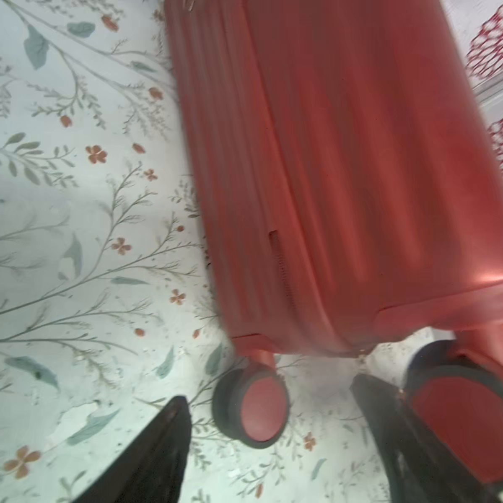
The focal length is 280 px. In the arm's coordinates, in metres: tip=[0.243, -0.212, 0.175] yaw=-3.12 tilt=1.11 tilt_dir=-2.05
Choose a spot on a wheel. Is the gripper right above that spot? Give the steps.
Wheel: pixel (254, 407)
Going straight down, the gripper lands at: (129, 398)
Error right in the picture ≈ 0.081 m
Error up in the picture ≈ -0.006 m
Picture right, in the arm's axes = (cos(yaw), sin(yaw)) = (cos(-3.12), sin(-3.12)) = (-1.000, -0.022)
Picture up, in the arm's axes = (-sin(yaw), cos(yaw)) = (0.022, -1.000)
Move = error right · picture right + error up · picture up = 0.081 · (-1.000, -0.022) + (-0.006) · (0.022, -1.000) = (-0.081, 0.004) m
New position = tip + move = (0.243, -0.212) + (-0.081, 0.004) = (0.162, -0.208) m
Distance to move = √((-0.081)² + 0.004²) = 0.081 m
Lined up (within 0.02 m)? 0.081 ≥ 0.02, so no
